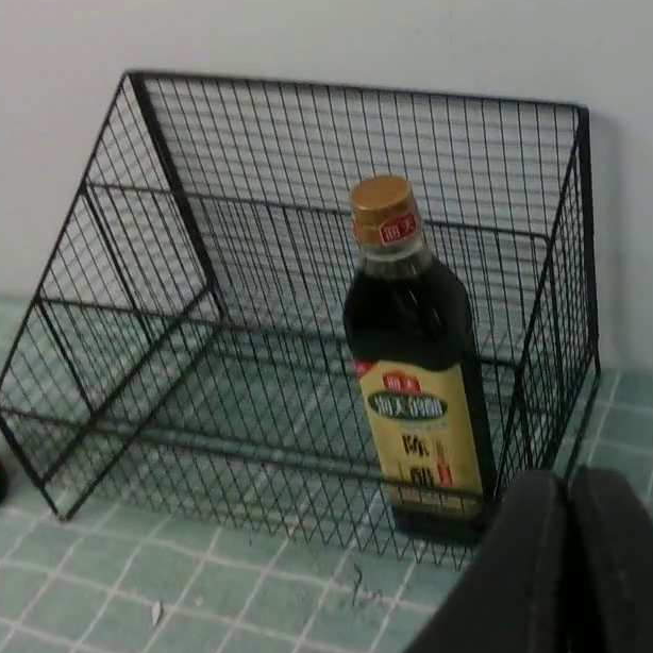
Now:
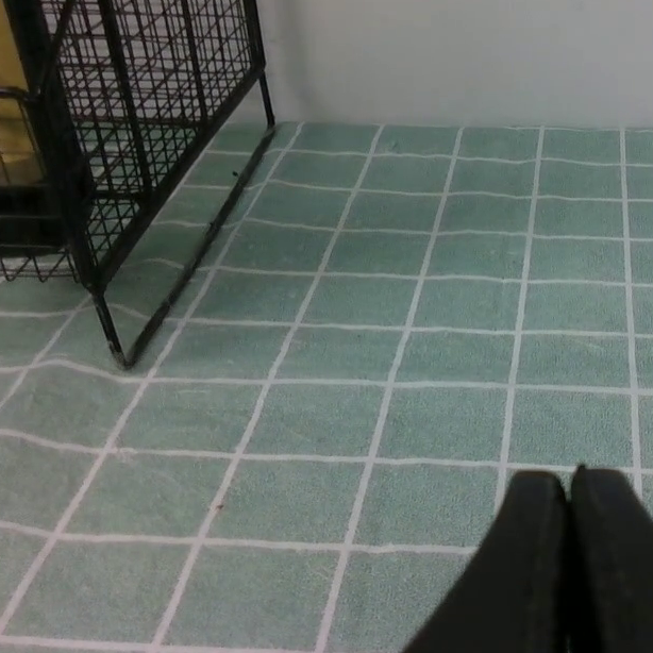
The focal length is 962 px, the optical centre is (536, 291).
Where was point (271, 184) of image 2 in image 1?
[600, 444]
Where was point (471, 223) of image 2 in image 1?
out of view
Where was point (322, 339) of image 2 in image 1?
hidden
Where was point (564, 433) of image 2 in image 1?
out of view
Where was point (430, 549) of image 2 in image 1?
out of view
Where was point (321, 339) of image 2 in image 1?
hidden
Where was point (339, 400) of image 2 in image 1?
out of view
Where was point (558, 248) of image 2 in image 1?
out of view
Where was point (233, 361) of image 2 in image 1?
hidden
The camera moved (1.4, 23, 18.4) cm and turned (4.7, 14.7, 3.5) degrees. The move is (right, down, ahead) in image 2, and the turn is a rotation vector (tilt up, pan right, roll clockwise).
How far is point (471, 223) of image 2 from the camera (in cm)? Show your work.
Match in image 1: out of view, so can't triangulate
Estimated depth ≈ 48.1 cm
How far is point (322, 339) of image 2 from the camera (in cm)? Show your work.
Match in image 1: hidden, so can't triangulate
Estimated depth ≈ 40.2 cm
